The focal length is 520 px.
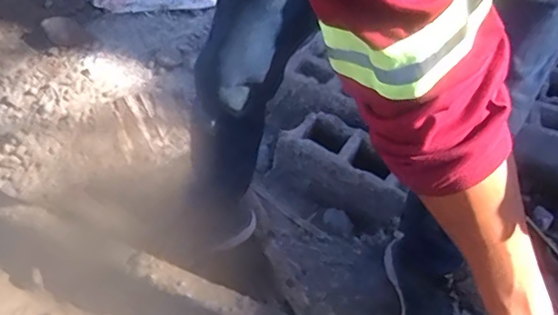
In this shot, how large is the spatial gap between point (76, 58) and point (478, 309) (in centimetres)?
127.1

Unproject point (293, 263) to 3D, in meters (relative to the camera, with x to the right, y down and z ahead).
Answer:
(0.031, 0.230, 1.133)

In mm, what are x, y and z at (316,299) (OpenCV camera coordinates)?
(78, 294, 1076)

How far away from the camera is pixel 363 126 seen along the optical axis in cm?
119.8

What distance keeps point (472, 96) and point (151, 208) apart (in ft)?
3.065

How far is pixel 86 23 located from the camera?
1.647 meters

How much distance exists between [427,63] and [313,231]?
90.2 cm

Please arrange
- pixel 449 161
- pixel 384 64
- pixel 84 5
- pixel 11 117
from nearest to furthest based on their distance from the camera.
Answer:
pixel 384 64
pixel 449 161
pixel 11 117
pixel 84 5

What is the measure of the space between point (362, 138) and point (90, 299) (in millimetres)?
644

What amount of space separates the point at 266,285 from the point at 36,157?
0.644 meters

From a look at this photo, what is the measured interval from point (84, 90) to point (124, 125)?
19.8cm

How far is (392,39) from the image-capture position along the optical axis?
0.994 ft

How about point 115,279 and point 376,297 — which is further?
point 376,297

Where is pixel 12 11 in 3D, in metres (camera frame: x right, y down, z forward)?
(-0.860, -0.470, 1.679)

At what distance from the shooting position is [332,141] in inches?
47.57

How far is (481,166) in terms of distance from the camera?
380 millimetres

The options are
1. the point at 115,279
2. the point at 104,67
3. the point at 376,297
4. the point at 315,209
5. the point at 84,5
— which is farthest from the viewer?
the point at 84,5

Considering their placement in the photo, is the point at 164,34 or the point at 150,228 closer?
the point at 150,228

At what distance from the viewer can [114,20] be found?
5.478 feet

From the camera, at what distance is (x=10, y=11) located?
5.506ft

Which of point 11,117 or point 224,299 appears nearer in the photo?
point 224,299

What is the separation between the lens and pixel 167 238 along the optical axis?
1.134 metres

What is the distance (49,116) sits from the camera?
4.445 ft
